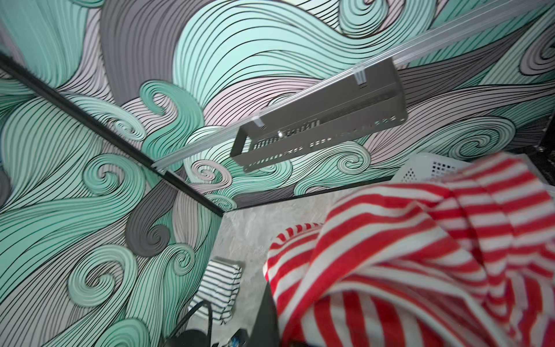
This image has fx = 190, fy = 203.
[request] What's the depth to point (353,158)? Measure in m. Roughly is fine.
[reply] Maybe 0.68 m.
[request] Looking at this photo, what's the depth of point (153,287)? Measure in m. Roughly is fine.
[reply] The depth is 0.74 m.
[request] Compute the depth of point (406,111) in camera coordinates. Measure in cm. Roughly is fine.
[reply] I'd estimate 36 cm.
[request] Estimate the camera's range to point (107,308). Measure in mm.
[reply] I'd say 618 mm.
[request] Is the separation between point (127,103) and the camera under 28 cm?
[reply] nope
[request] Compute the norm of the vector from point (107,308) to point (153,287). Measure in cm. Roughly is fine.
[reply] My estimate is 14 cm.
